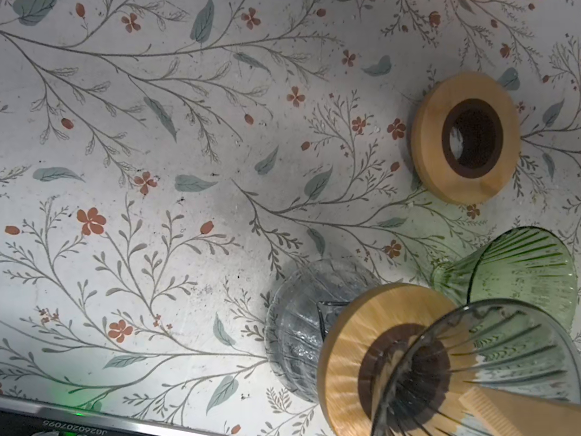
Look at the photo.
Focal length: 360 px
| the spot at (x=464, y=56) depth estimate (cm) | 35.5 |
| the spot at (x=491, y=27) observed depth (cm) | 36.3 |
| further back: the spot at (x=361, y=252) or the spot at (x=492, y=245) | spot at (x=361, y=252) |
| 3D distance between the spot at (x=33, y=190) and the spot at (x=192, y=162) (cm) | 11.1 |
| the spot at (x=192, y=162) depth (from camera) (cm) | 27.5 |
